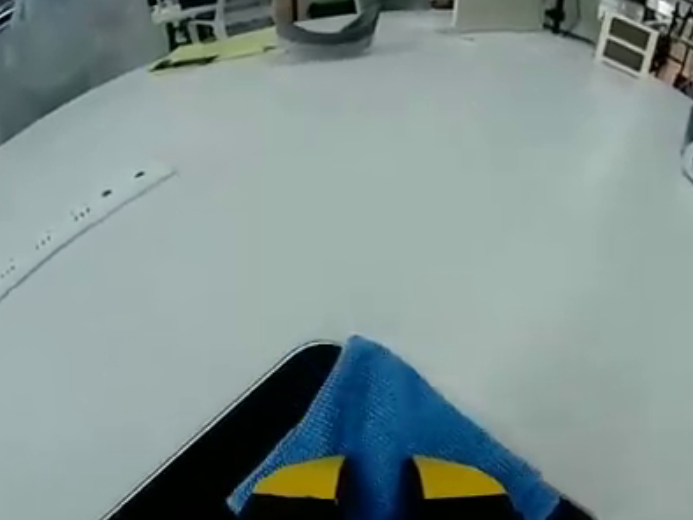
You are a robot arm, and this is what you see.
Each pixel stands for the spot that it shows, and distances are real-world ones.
**What is the Euclidean distance between the point at x=104, y=424 and the point at x=398, y=396? Reply in plain English.**
Best guess: 14.0 cm.

**Which one is closer to the lens, the point at x=605, y=403 or the point at x=129, y=58, in this image? Reply in plain English.**
The point at x=605, y=403 is nearer.

**Is the point at x=482, y=83 nearer to the camera than the point at x=581, y=450, or the other way round? Reply in plain English.**
Going with the point at x=581, y=450.

**Depth to the point at x=398, y=396, please. Reply in plain English.**
Roughly 12.6 cm.

**What's the as-the-crow-flies distance from the point at x=482, y=83 to the point at x=581, y=450? Reply in plain English.**
Estimated: 49.2 cm.

**how far apart the point at x=509, y=469 and the point at x=605, y=403
Reply in plain English.**
7.8 cm or so.

**Depth estimate for the point at x=104, y=424, please. Reply in plain English.**
Approximately 13.9 cm.

